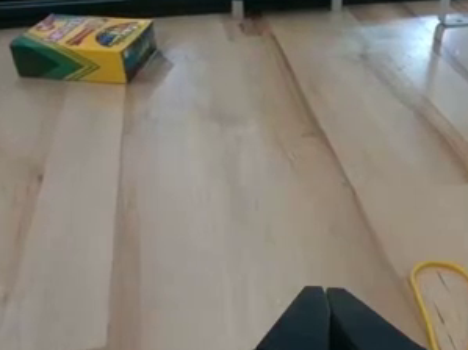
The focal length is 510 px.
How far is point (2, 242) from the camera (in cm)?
26.9
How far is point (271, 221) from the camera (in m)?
0.28
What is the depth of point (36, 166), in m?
0.32
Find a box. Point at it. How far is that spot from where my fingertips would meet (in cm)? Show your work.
Where the fingertips would meet: at (332, 306), depth ≈ 10.9 cm
Box: at (77, 47), depth ≈ 40.1 cm
Ahead = object depth − fingertip depth = 40.1 − 10.9 = 29.2 cm
Right of the fingertips ≈ -17.5 cm
Down from the fingertips ≈ -15.6 cm
Total distance = √(ahead² + right² + down²) = √(29.2² + (-17.5)² + (-15.6)²) = 37.4 cm
